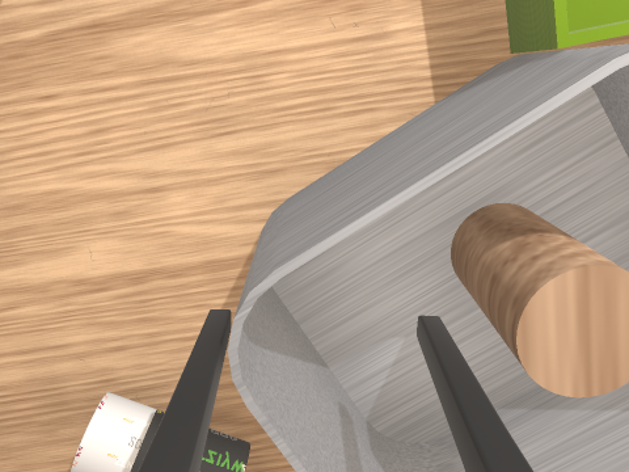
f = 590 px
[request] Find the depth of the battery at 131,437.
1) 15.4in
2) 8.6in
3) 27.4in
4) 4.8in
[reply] 2
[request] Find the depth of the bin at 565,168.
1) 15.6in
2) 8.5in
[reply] 2
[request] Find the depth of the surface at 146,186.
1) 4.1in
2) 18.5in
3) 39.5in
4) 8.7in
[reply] 4
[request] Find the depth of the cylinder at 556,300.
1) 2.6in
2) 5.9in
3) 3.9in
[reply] 2
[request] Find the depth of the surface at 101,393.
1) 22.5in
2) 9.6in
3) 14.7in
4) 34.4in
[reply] 2
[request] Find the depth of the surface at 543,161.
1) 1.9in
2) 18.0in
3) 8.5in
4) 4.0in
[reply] 3
